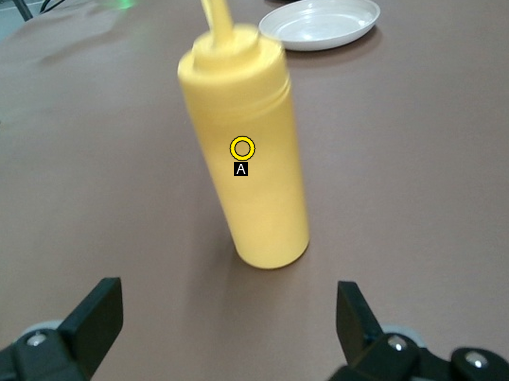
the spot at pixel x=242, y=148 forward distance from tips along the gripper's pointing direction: 0.05 m
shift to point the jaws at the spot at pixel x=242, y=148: right: 0.00 m, up: 0.06 m
